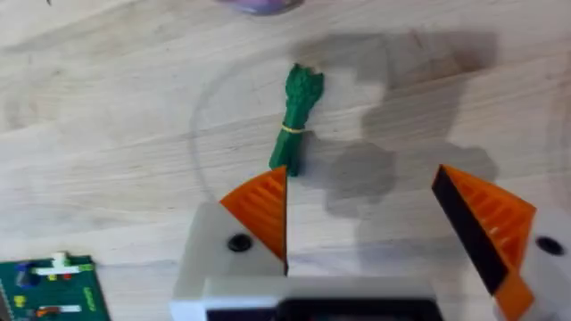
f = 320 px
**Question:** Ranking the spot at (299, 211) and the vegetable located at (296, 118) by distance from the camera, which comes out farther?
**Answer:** the spot at (299, 211)

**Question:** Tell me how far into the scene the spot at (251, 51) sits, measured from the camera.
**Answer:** 30.2 cm

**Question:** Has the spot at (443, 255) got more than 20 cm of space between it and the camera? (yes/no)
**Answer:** yes

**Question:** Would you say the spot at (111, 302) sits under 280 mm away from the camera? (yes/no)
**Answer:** no

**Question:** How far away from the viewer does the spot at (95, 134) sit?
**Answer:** 36.3 cm

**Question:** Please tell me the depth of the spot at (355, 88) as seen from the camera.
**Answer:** 28.6 cm

